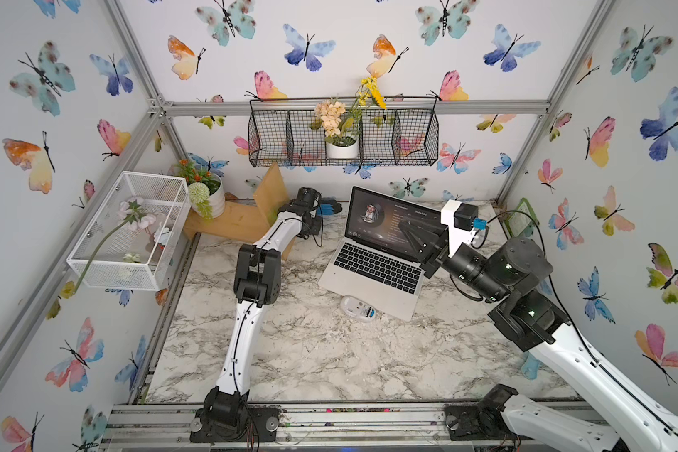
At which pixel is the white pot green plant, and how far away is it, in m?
(206, 193), 0.956 m
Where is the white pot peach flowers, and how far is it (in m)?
(342, 127), 0.879 m
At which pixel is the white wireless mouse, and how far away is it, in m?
(353, 306), 0.922 m
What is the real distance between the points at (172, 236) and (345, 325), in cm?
52.0
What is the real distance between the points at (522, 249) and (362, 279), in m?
0.60
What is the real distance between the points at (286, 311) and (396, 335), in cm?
33.5
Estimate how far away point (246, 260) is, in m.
0.70
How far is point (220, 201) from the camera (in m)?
1.03
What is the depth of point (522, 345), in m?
0.49
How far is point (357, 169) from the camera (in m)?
1.15
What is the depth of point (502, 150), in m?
1.08
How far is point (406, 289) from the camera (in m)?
0.98
